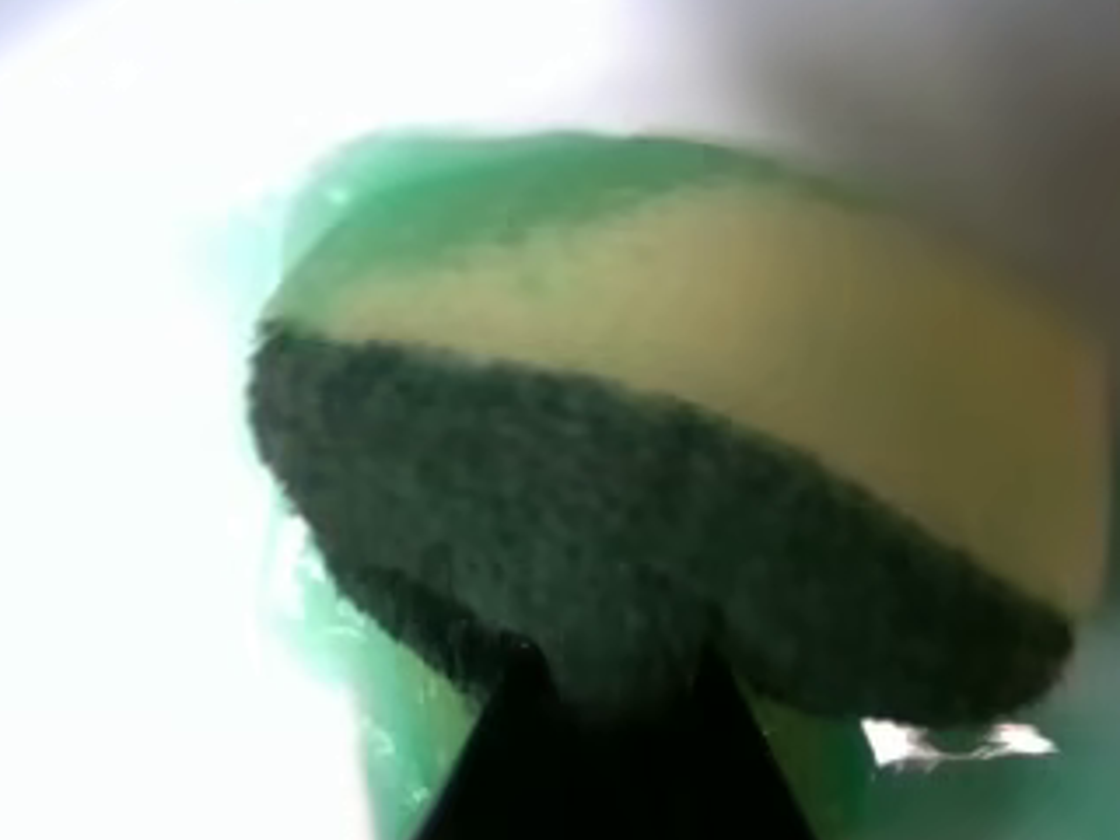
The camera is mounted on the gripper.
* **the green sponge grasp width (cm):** 4.2
